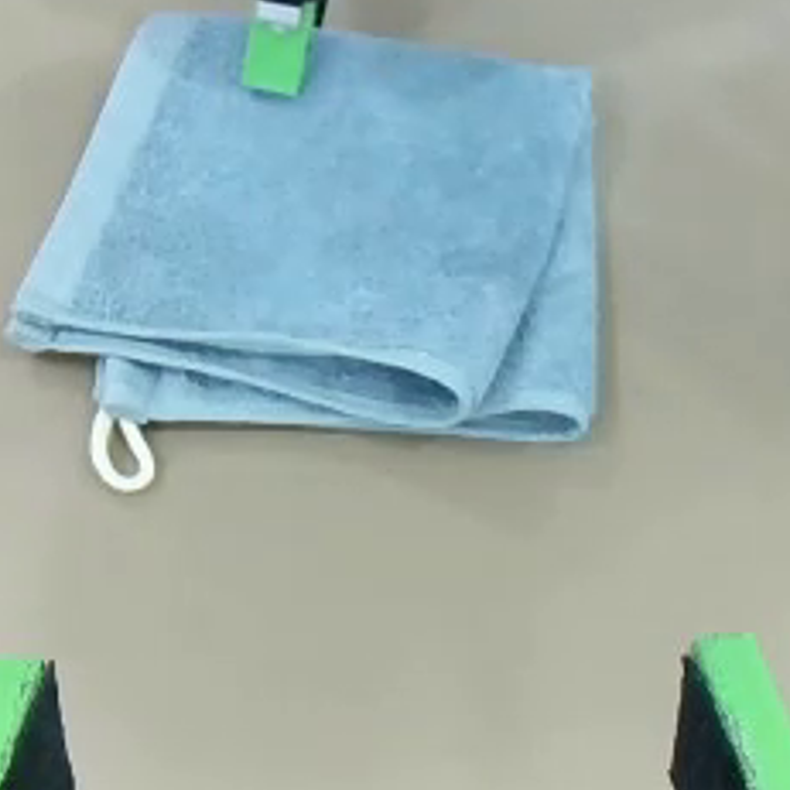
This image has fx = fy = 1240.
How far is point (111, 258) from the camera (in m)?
0.448
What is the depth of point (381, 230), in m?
0.461
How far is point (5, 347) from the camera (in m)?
0.432
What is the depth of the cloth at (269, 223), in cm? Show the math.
Real size ≈ 19.7 cm
Opposite edges: (58, 214), (594, 238)
Size in the image = √((594 − 58)² + (238 − 214)²) = 537 px
Depth = focal length × real size / size in the image = 1240 × 19.7 / 537 = 45.5 cm
